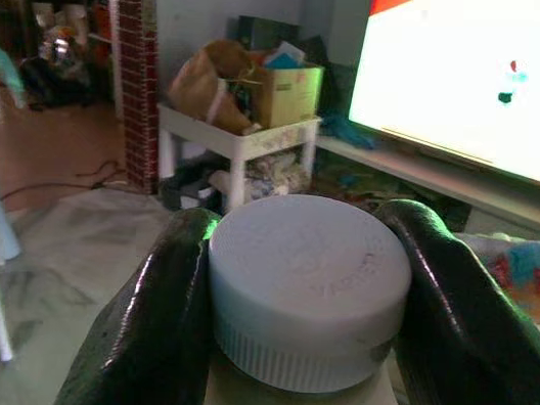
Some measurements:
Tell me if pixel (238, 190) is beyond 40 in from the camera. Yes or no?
yes
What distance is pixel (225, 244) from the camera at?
3.0 in
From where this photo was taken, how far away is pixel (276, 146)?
57.8 in
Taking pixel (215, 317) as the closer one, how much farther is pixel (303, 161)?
62.2 in
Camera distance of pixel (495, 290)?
2.4 in
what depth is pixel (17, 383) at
35.7 in
